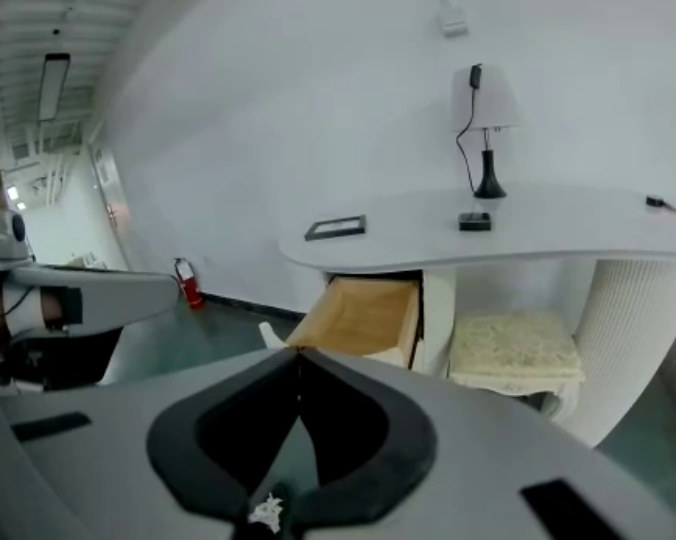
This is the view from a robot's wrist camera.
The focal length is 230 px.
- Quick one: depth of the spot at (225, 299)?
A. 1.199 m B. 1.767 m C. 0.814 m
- B
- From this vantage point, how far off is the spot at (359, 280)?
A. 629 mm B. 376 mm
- A
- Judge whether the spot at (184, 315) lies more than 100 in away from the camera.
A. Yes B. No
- B
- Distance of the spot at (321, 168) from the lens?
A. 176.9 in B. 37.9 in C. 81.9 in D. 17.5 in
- B
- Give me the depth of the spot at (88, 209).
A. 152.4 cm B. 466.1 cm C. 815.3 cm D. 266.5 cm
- D
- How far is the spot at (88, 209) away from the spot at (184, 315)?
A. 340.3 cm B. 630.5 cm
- A
